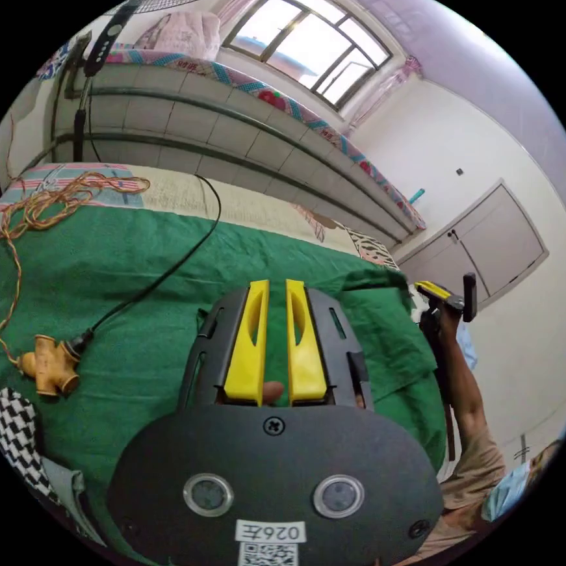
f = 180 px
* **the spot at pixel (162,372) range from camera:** 22 cm.
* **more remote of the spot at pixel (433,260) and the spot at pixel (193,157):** The spot at pixel (433,260).
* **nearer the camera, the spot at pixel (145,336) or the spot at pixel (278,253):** The spot at pixel (145,336).
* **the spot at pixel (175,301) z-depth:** 29 cm.
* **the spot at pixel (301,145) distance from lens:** 92 cm.
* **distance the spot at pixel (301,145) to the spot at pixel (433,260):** 240 cm.
